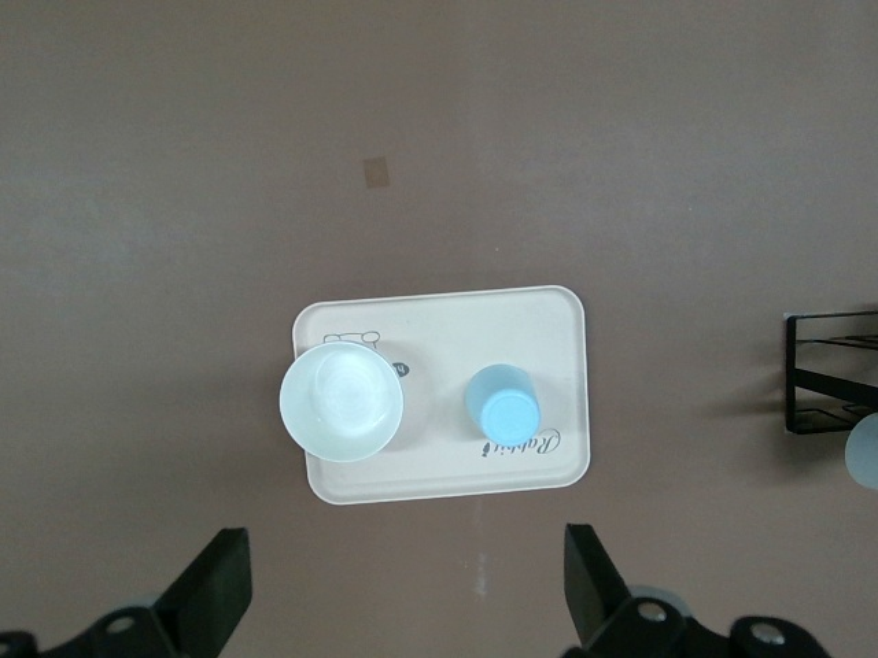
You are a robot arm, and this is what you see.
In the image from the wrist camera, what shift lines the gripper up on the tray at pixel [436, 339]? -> 0.1 inches to the right, 0.9 inches up
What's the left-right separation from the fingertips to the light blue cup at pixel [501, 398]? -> 2.5 inches to the right
